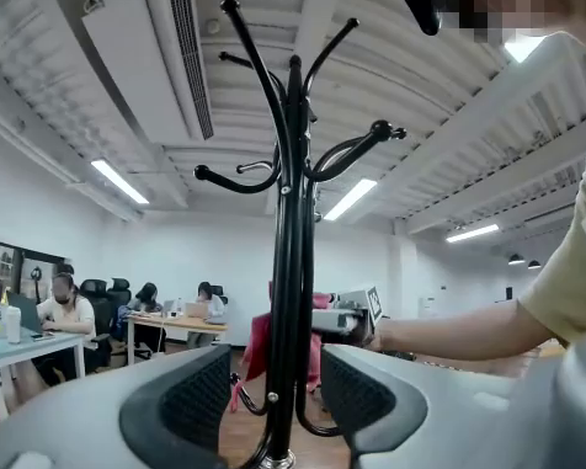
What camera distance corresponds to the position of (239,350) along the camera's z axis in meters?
2.777

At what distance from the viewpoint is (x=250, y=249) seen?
3.340 metres

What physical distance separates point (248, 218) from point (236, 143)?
155.2 cm

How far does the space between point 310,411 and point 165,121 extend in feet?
10.174

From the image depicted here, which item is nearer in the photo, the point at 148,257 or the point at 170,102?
the point at 170,102

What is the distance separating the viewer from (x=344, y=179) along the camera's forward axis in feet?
9.646

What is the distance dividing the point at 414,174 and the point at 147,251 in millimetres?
4513

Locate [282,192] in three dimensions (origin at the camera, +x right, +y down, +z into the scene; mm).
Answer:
(-12, -52, 227)

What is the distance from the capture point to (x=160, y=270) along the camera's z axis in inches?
113.96

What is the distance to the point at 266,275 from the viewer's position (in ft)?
10.712

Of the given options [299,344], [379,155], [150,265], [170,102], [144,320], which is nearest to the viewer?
[299,344]

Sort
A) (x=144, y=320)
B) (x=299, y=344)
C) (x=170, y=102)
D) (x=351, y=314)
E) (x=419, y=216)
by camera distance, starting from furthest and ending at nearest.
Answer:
1. (x=419, y=216)
2. (x=144, y=320)
3. (x=170, y=102)
4. (x=351, y=314)
5. (x=299, y=344)

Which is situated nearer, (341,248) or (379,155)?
(379,155)

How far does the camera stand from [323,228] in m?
3.755

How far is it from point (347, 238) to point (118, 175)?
3.929 m

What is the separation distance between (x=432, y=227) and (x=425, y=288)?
5.359ft

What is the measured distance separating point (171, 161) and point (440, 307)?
6286 mm

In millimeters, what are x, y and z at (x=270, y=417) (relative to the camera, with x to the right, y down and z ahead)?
(-21, 206, 150)

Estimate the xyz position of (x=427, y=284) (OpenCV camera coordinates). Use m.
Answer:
(3.224, 1.107, 3.846)

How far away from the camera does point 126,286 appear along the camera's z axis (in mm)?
1960

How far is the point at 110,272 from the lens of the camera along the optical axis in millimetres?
2636

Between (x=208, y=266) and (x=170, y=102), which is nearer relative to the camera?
(x=170, y=102)

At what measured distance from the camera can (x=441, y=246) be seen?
167.42 inches
